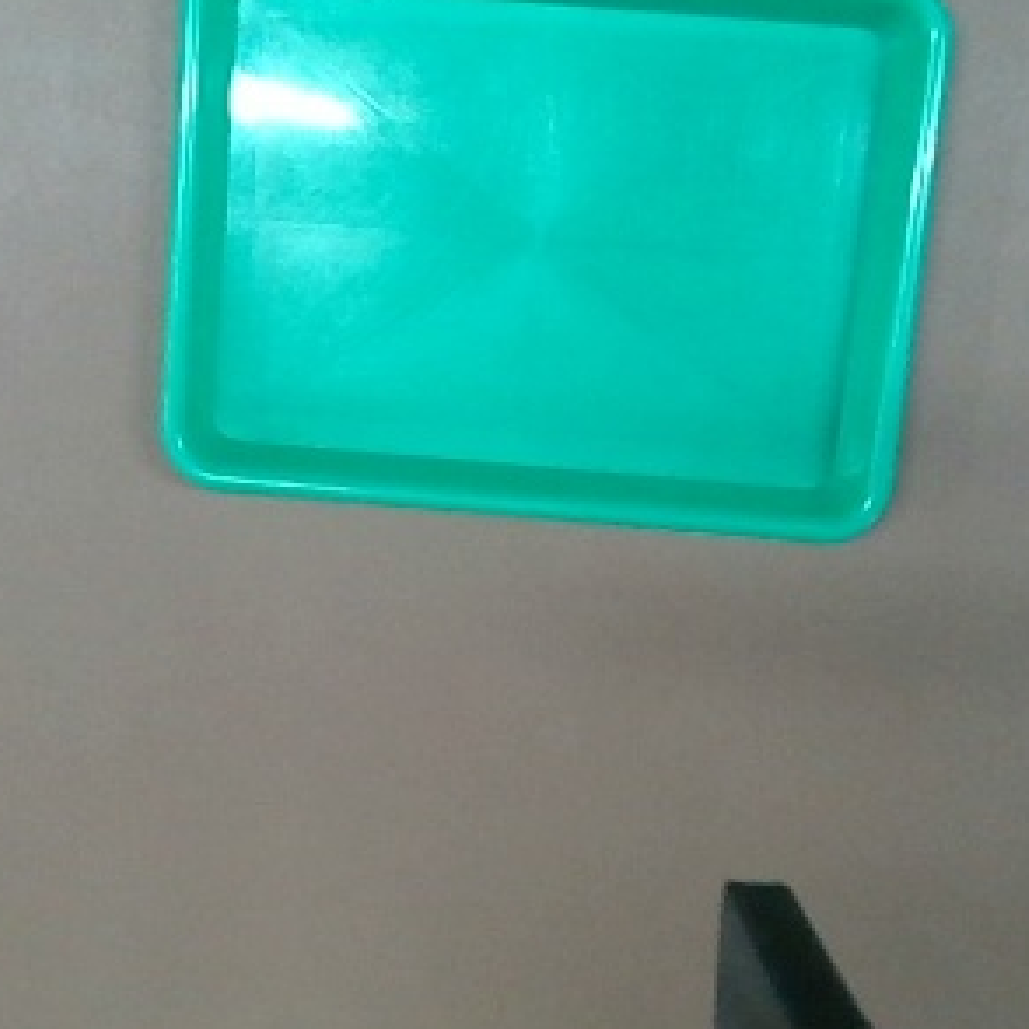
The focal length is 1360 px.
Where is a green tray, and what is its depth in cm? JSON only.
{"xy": [547, 236], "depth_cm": 63.2}
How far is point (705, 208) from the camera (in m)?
0.627
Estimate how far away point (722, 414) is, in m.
0.642
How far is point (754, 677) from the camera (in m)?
0.662
